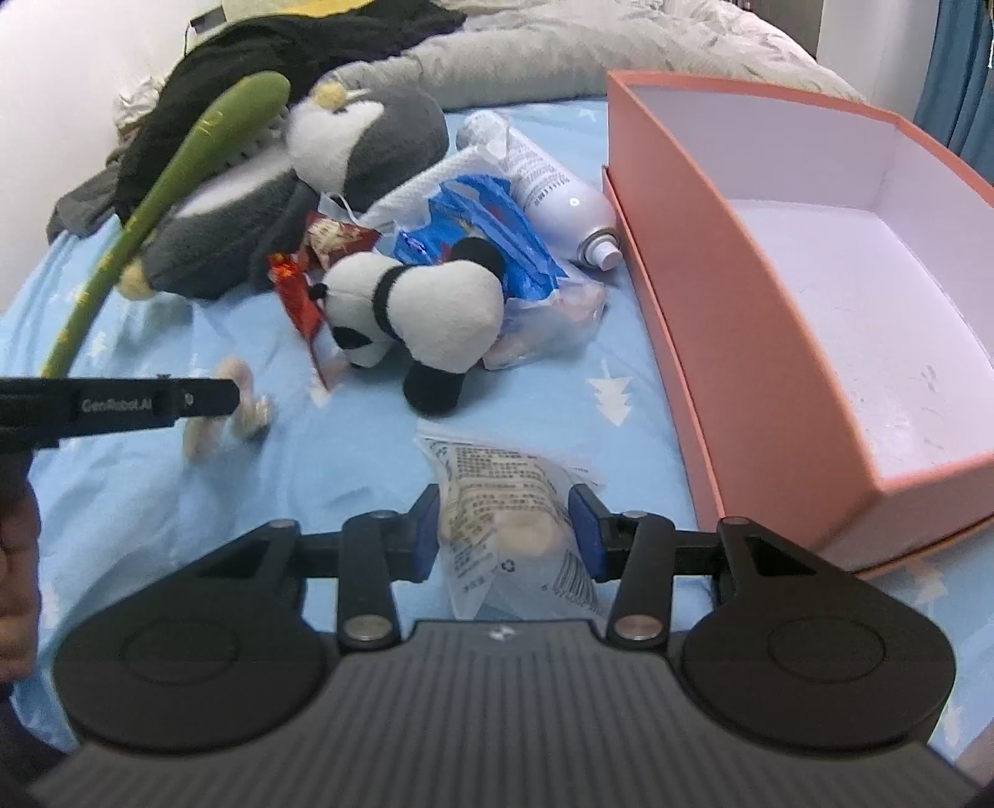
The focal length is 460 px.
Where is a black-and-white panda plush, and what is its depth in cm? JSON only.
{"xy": [443, 309], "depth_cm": 21.9}
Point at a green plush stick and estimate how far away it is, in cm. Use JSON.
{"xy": [229, 124], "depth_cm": 27.4}
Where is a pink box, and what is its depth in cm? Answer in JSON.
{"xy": [809, 248], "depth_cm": 31.0}
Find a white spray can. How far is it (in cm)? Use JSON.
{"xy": [567, 211], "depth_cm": 28.7}
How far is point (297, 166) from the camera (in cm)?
31.9
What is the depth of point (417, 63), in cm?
47.1
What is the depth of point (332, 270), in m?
0.235
